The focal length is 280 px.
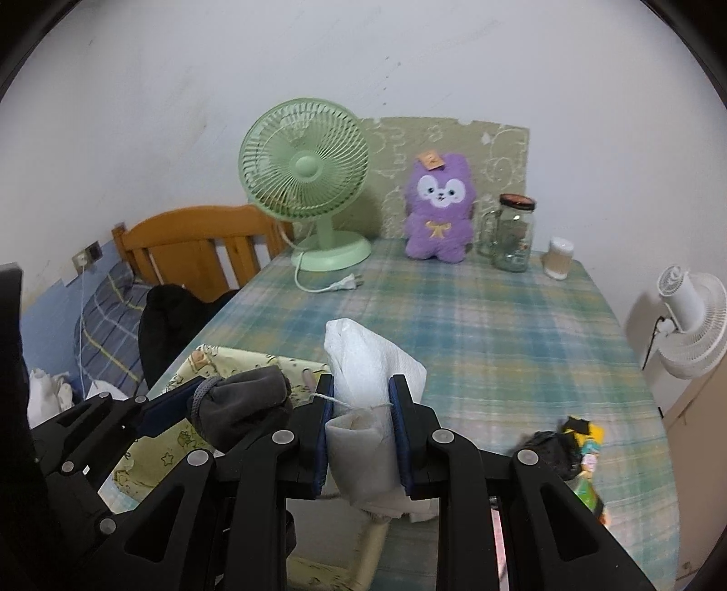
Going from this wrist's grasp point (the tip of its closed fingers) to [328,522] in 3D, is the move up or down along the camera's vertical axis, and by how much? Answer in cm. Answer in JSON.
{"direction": "down", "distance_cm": 13.6}

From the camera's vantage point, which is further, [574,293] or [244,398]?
[574,293]

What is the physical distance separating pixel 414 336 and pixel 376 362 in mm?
260

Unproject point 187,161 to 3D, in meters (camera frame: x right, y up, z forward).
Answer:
(-0.513, 0.448, 0.621)

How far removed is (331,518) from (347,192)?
451mm

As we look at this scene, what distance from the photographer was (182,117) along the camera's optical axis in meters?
0.53

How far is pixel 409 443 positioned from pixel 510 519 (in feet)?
0.13

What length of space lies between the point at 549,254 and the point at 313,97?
23.17 inches

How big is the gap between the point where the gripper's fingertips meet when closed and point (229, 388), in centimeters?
7.0

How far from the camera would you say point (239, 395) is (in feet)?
0.41

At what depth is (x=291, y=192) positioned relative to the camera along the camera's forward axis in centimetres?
40.6

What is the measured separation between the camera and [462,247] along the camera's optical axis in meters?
0.51

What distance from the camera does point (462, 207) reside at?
476mm

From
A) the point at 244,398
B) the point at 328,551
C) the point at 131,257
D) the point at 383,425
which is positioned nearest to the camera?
the point at 383,425

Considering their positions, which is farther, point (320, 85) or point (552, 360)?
point (320, 85)

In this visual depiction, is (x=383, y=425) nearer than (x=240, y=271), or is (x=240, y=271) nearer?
(x=383, y=425)

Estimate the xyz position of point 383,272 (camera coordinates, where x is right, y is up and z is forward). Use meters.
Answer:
(0.040, 0.073, 0.510)

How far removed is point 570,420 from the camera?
207 mm

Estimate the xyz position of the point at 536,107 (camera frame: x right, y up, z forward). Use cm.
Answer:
(35.1, 41.2, 36.3)

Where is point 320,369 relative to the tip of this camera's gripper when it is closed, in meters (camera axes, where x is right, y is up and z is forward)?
(-0.032, -0.006, 0.077)

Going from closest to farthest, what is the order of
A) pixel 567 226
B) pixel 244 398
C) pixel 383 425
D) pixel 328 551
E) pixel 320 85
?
1. pixel 383 425
2. pixel 244 398
3. pixel 328 551
4. pixel 320 85
5. pixel 567 226

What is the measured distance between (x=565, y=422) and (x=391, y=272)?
15.00 inches

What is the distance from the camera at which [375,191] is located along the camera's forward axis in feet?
1.91

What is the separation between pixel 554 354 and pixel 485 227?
0.35m

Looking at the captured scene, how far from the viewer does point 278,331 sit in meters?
0.40

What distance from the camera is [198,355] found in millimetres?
229

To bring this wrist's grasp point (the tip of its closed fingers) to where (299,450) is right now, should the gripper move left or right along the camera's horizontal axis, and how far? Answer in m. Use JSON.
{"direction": "left", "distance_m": 0.020}
